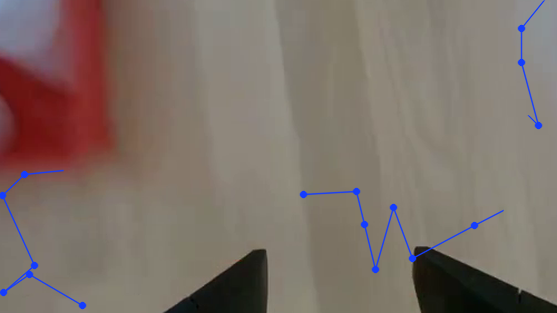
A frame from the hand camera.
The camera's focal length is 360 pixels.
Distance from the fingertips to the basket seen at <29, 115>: 180 millimetres.
